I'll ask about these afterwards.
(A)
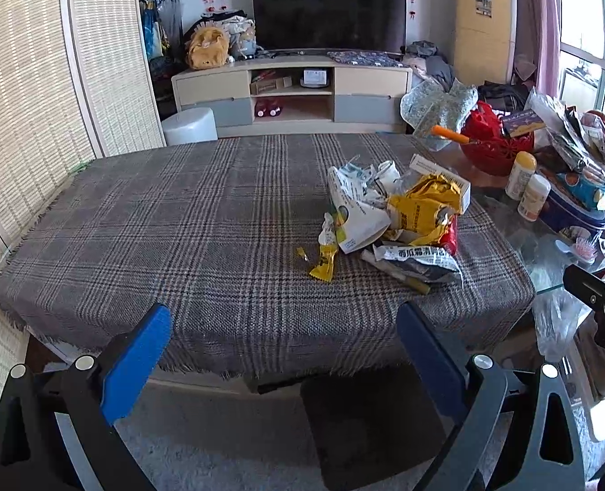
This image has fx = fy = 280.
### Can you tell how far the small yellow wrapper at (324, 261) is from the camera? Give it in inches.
13 inches

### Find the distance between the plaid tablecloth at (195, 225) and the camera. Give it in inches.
16 inches

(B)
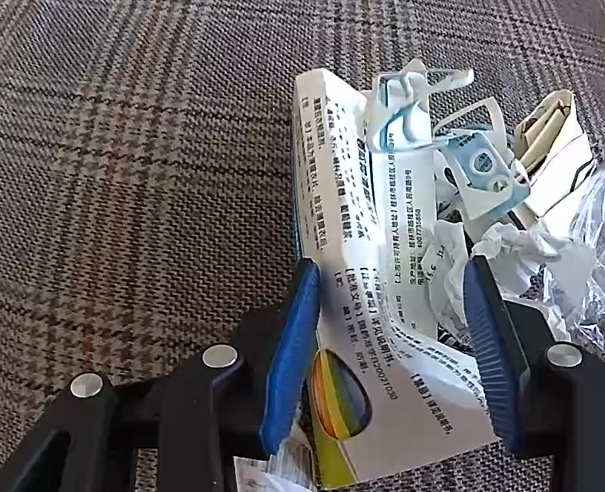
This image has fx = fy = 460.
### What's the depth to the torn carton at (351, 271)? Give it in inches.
5 inches

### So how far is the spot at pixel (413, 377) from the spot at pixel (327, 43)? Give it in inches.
7 inches

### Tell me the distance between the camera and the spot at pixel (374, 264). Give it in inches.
5 inches

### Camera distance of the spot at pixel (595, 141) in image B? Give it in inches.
9 inches

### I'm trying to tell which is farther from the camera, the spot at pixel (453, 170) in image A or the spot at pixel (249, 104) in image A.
the spot at pixel (249, 104) in image A

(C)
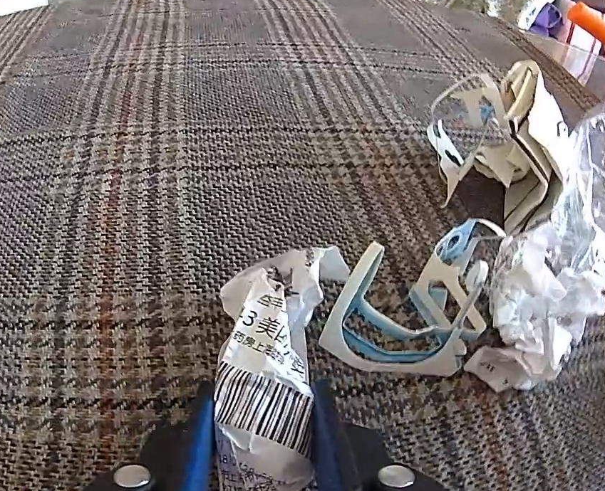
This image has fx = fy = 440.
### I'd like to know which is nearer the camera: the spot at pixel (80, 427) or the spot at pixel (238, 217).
the spot at pixel (80, 427)

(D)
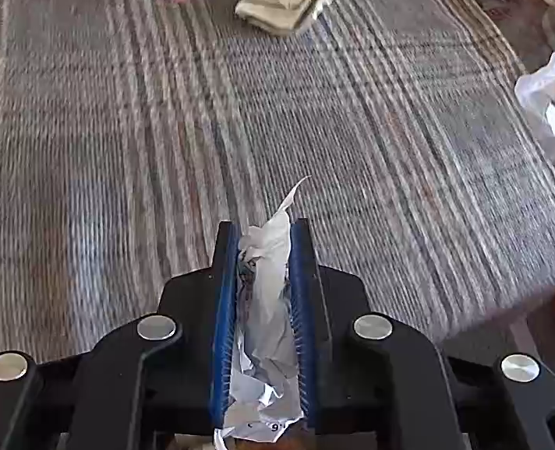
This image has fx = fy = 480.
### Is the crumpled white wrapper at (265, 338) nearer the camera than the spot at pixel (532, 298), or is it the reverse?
the crumpled white wrapper at (265, 338)

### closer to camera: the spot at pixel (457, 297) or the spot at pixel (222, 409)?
the spot at pixel (222, 409)

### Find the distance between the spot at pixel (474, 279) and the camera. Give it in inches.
9 inches

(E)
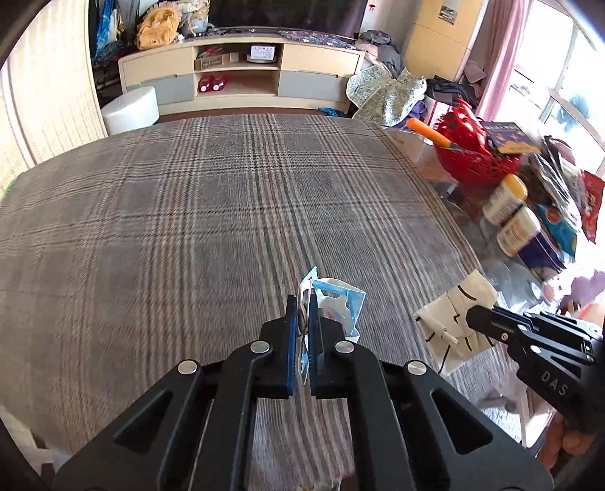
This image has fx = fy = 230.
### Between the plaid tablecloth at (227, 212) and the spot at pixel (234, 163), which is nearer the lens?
the plaid tablecloth at (227, 212)

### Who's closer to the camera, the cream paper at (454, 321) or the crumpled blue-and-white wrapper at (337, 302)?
the crumpled blue-and-white wrapper

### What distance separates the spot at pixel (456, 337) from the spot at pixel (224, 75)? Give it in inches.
68 inches

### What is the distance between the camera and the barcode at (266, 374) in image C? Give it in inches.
4 inches

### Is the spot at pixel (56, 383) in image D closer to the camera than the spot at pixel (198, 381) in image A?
yep

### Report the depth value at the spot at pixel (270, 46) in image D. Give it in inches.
10 inches

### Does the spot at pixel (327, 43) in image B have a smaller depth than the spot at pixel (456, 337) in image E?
nope

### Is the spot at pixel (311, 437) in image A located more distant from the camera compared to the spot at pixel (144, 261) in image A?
yep

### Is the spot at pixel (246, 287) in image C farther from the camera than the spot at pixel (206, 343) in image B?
nope

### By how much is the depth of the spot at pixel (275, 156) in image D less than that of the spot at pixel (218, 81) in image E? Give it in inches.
36 inches

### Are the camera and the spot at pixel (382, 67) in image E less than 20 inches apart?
nope

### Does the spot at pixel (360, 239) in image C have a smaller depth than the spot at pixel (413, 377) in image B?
nope

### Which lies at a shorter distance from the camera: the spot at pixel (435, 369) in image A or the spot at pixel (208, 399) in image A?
the spot at pixel (435, 369) in image A

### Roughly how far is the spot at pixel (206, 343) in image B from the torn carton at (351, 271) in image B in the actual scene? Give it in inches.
3 inches

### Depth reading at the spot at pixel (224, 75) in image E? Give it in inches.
47 inches

